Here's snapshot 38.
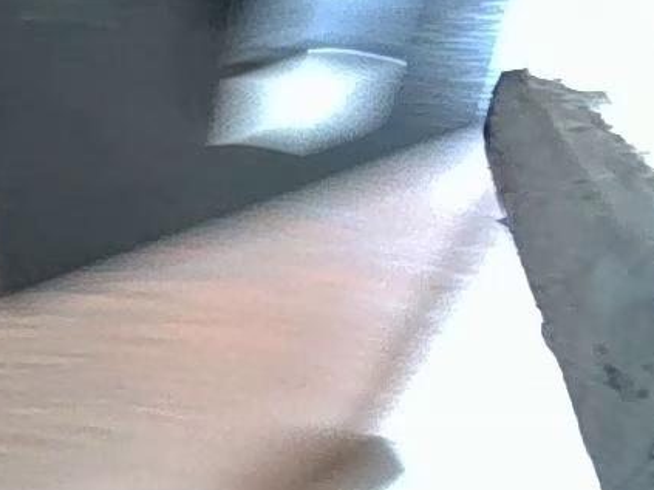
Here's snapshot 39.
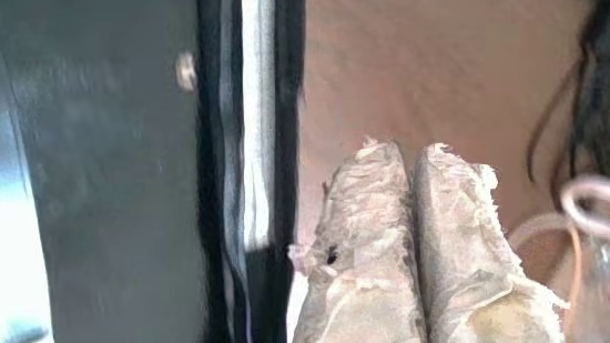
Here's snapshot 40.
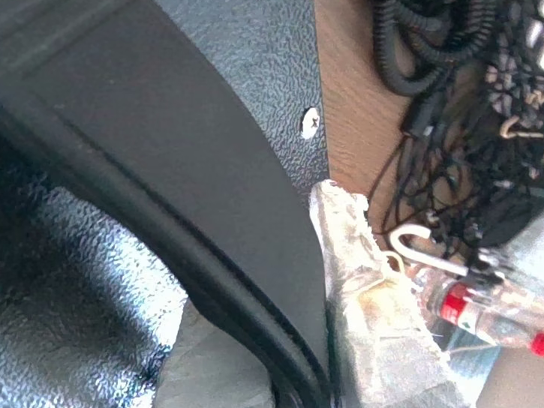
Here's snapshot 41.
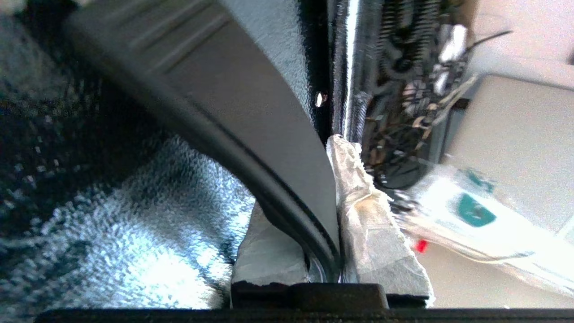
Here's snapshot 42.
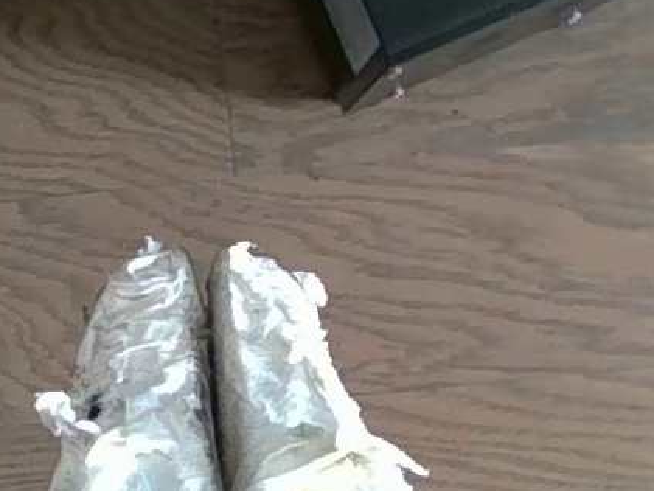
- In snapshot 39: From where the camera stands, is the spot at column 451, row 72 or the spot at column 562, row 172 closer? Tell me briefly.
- The spot at column 451, row 72 is closest.
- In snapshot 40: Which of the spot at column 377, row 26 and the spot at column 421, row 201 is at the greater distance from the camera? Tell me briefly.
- The spot at column 421, row 201 is more distant.
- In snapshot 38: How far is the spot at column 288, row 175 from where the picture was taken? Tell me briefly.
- Approximately 28.3 cm.
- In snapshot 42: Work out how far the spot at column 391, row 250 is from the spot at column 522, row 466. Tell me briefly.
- It's about 14.7 cm.
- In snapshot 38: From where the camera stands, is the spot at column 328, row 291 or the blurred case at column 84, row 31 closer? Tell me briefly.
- Should be the blurred case at column 84, row 31.
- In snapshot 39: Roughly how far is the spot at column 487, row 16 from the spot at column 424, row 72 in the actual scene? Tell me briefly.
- Best guess: 7.4 cm.
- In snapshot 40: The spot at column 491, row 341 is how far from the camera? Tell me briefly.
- That's 77.3 cm.
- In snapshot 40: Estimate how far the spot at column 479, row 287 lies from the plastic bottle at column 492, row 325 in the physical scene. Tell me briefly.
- I get 8.1 cm.
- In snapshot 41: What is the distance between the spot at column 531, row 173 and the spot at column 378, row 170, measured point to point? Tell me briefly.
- Approximately 39.2 cm.
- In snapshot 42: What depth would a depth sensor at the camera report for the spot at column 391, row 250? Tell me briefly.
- It's about 59.1 cm away.
